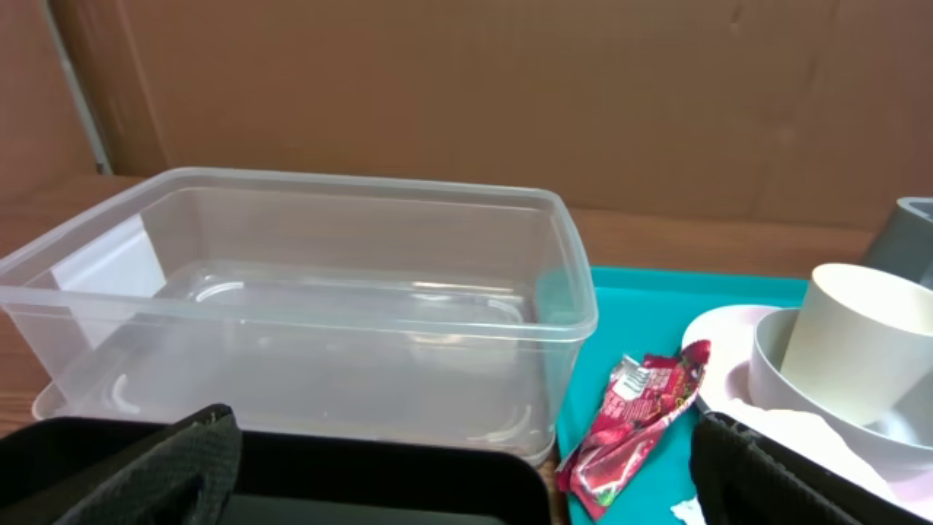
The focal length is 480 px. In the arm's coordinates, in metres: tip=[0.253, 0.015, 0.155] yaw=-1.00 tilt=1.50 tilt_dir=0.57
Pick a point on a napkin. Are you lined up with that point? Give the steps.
Napkin: at (802, 436)
Going straight down, the gripper lands: below the picture
Error right in the picture ≈ 0.185 m
Error up in the picture ≈ 0.102 m
Picture right, in the arm's axes = (cos(yaw), sin(yaw)) = (cos(-1.00), sin(-1.00)) = (0.540, -0.841)
Picture up, in the arm's axes = (-sin(yaw), cos(yaw)) = (0.841, 0.540)
Move = error right × picture right + error up × picture up = 0.185 × (0.540, -0.841) + 0.102 × (0.841, 0.540) = (0.186, -0.101) m
New position = tip + move = (0.253, 0.015) + (0.186, -0.101) = (0.439, -0.086) m
Length of the move = √(0.186² + (-0.101)²) = 0.212 m
Lined up (within 0.02 m)? 0.212 ≥ 0.02, so no
